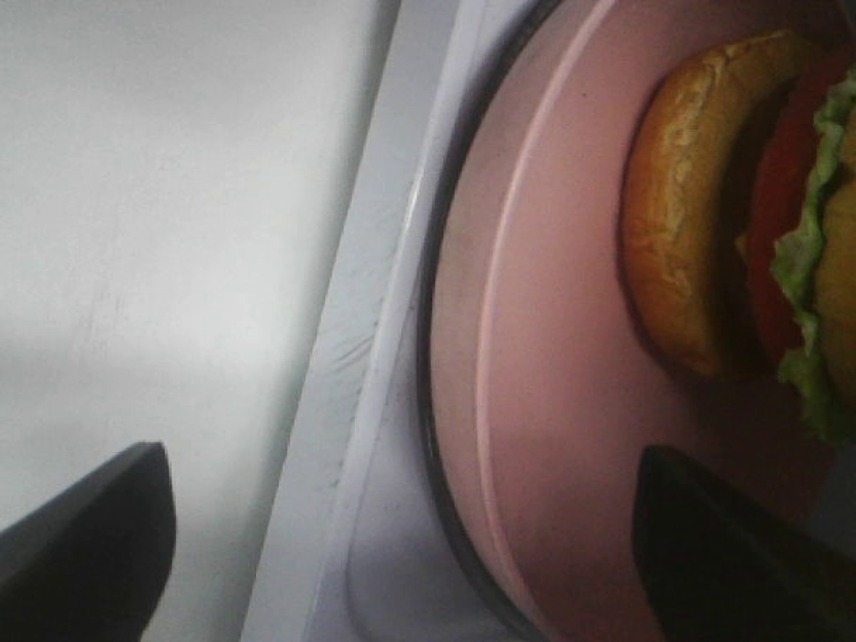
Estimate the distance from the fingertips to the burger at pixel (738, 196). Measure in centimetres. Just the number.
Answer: 14.8
